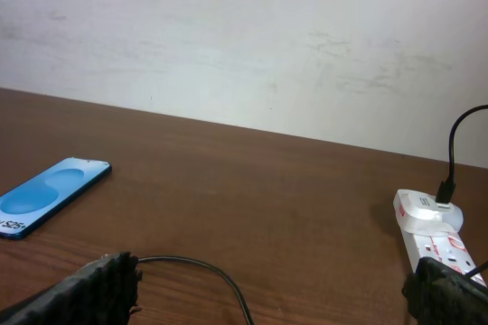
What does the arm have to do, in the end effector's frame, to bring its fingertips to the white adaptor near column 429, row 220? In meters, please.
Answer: Right: 0.176 meters; down: 0.131 meters; forward: 0.207 meters
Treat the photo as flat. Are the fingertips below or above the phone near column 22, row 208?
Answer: Below
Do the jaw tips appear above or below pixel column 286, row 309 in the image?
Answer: Above
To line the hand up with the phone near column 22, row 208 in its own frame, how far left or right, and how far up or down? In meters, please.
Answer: Left: 0.296 meters; down: 0.119 meters
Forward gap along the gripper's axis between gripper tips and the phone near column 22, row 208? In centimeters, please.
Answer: 20.9 centimeters
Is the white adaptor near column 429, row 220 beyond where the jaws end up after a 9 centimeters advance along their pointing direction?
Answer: Yes
